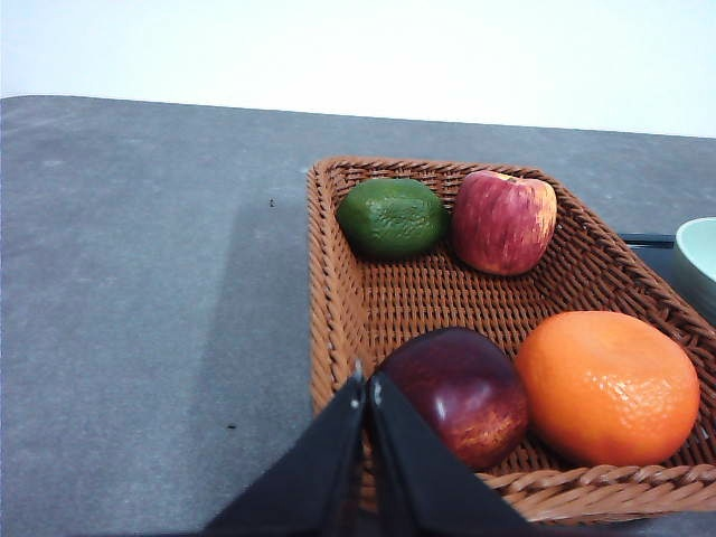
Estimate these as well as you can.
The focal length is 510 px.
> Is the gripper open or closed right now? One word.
Closed
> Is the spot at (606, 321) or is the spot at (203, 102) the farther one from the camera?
the spot at (203, 102)
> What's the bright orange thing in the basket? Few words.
An orange
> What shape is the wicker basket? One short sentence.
It's roughly rectangular with raised sides.
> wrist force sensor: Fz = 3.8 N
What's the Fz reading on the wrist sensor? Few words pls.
3.8 N
